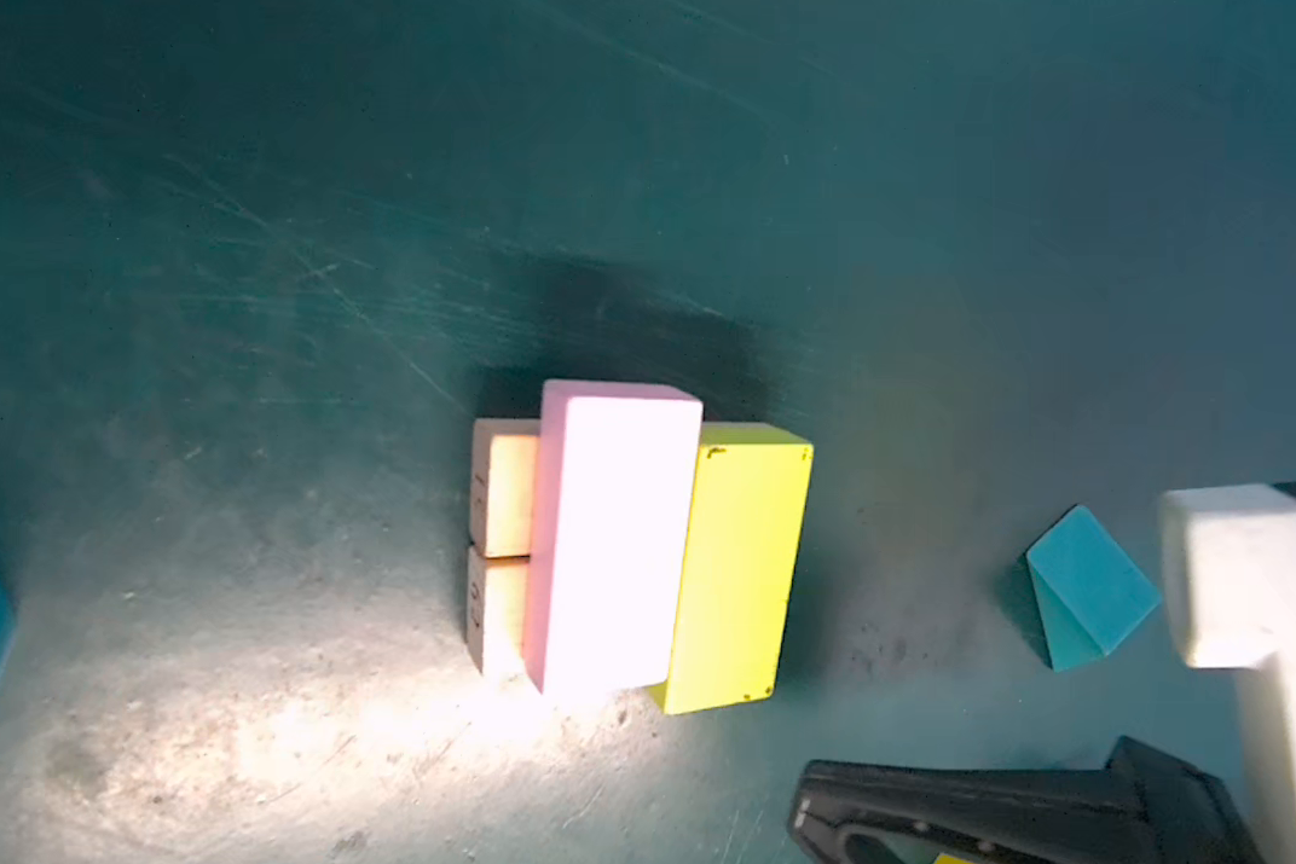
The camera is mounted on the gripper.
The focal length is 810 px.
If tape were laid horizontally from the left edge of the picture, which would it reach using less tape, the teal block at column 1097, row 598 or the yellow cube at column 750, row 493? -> The yellow cube.
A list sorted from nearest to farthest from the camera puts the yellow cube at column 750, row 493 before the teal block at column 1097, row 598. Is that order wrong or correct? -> Correct.
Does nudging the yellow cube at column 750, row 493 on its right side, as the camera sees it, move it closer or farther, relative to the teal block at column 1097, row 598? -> Farther.
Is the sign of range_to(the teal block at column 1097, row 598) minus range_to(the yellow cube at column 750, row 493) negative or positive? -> Positive.
